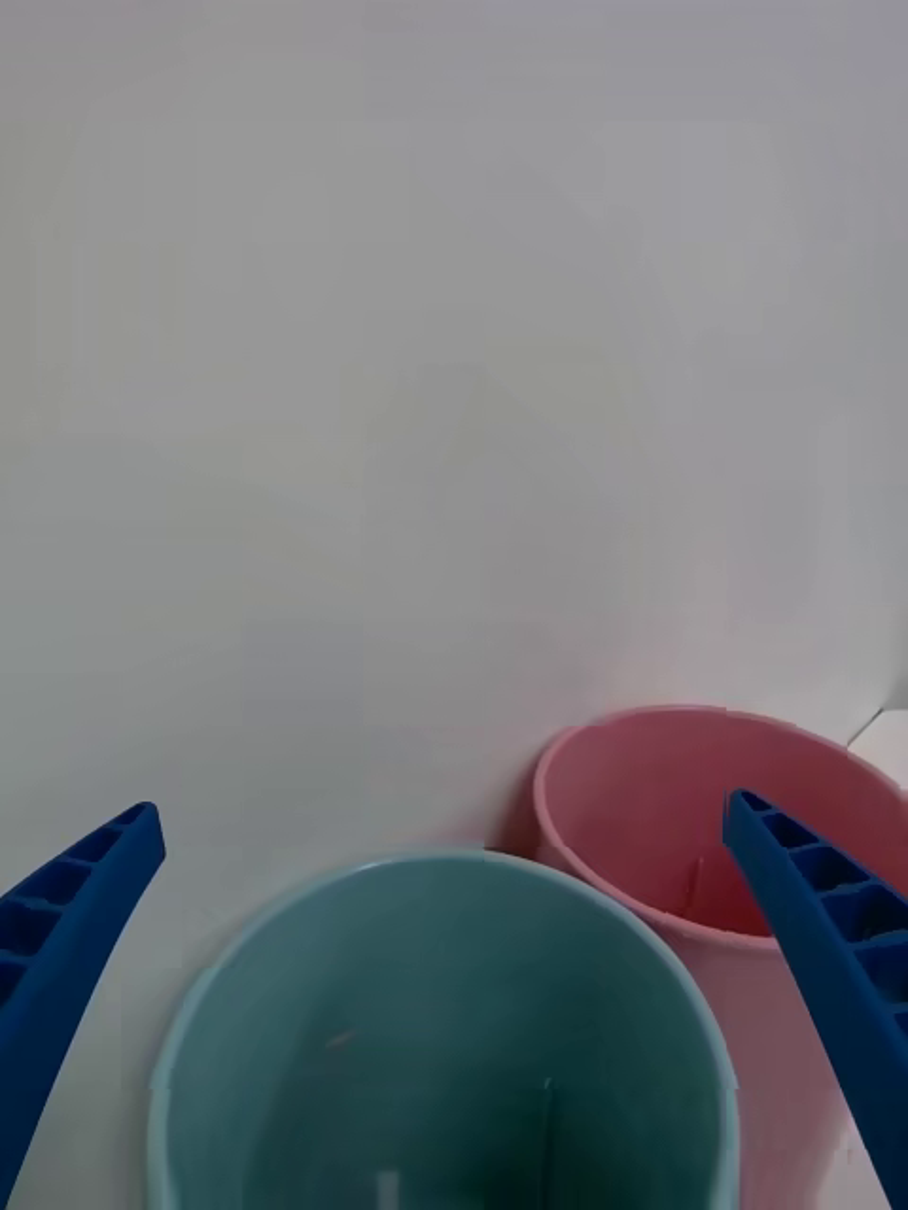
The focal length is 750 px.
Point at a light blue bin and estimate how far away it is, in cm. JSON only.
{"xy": [437, 1031], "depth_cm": 30.4}
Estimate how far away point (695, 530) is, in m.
0.408
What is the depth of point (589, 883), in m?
0.285
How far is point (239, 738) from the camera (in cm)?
24.0
